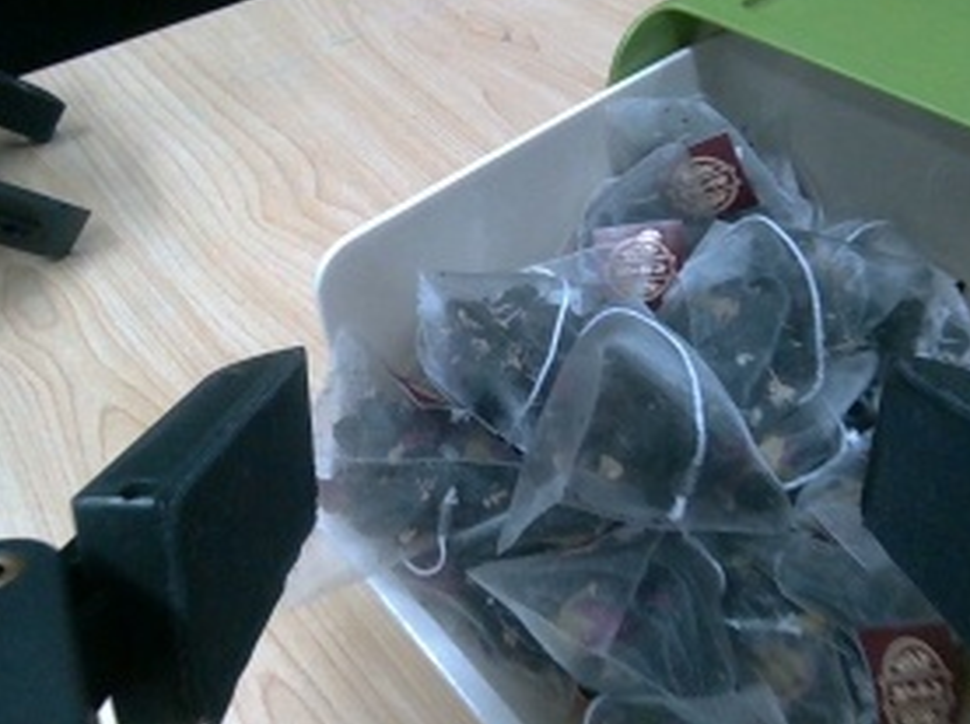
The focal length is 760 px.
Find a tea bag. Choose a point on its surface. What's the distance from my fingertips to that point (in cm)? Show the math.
Where the fingertips would meet: pixel (573, 421), depth ≈ 11.2 cm
Tea bag: pixel (646, 459), depth ≈ 12.9 cm
Forward = object depth - fingertip depth = 12.9 - 11.2 = 1.7 cm
Right of the fingertips ≈ 1.4 cm
Down from the fingertips ≈ 0.8 cm
Distance = √(forward² + right² + down²) = √(1.7² + 1.4² + 0.8²) = 2.3 cm
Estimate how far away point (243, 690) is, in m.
0.202
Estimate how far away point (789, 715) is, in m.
0.116
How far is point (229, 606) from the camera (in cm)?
7.5
